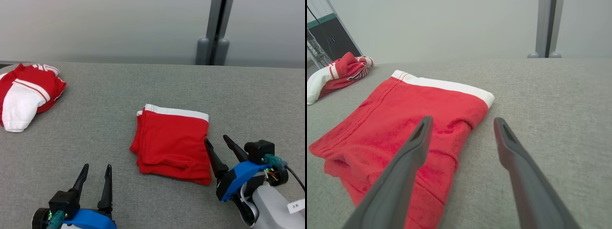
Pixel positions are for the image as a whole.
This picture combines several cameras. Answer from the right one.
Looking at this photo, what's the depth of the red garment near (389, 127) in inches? 6.3 inches
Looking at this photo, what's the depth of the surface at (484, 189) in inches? 5.1 inches
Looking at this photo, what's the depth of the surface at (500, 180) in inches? 5.2 inches
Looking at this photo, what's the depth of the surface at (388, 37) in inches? 29.9 inches
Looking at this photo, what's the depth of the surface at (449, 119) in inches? 6.0 inches
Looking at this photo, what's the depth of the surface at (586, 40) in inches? 17.3 inches
